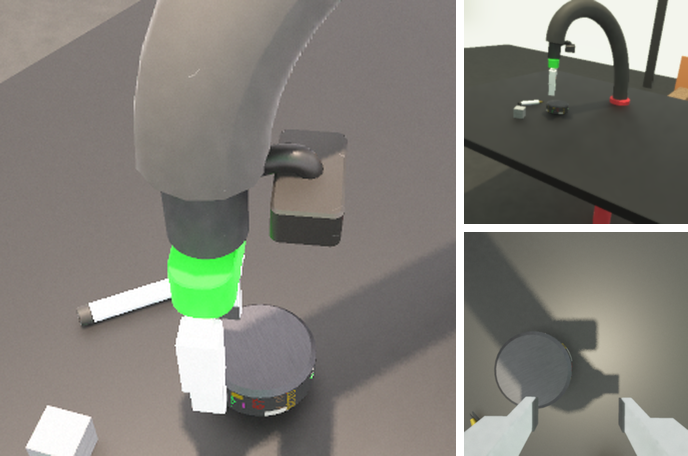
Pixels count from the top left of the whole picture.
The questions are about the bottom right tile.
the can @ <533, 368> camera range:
8.2 inches.
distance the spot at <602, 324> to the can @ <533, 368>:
3.9 inches.
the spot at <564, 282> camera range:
9.5 inches.
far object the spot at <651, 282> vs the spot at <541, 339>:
The spot at <651, 282>.
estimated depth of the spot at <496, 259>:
9.6 inches.
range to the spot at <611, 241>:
9.5 inches.
